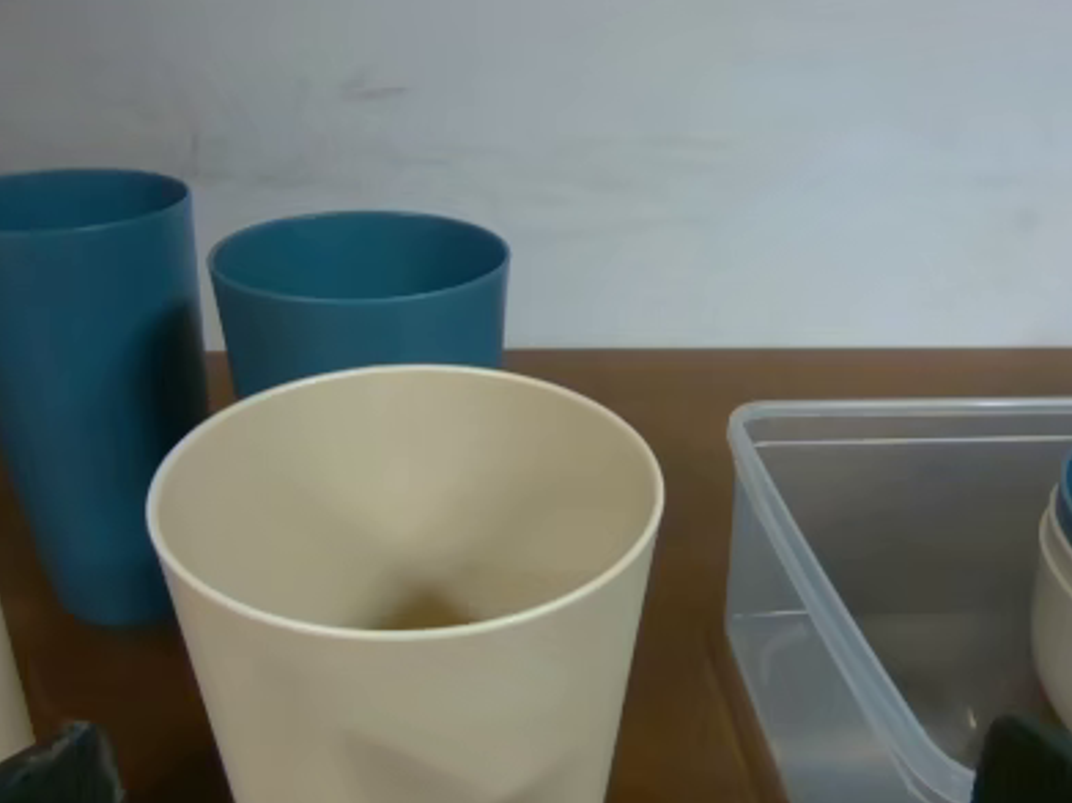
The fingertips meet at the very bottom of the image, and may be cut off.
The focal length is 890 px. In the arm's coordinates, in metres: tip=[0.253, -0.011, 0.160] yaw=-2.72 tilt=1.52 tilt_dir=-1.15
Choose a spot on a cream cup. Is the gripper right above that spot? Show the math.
Cream cup: pixel (409, 639)
Where the gripper would land: below the picture
Gap right in the picture ≈ -0.021 m
Gap up in the picture ≈ 0.036 m
Picture right, in the arm's axes = (cos(yaw), sin(yaw)) = (cos(-2.72), sin(-2.72)) = (-0.912, -0.409)
Picture up, in the arm's axes = (-sin(yaw), cos(yaw)) = (0.409, -0.912)
Move = gap right × picture right + gap up × picture up = -0.021 × (-0.912, -0.409) + 0.036 × (0.409, -0.912) = (0.034, -0.024) m
Goal = tip + move = (0.253, -0.011) + (0.034, -0.024) = (0.287, -0.035) m
Length of the move = √(0.034² + (-0.024)²) = 0.042 m
Lined up (within 0.02 m)? 0.042 ≥ 0.02, so no
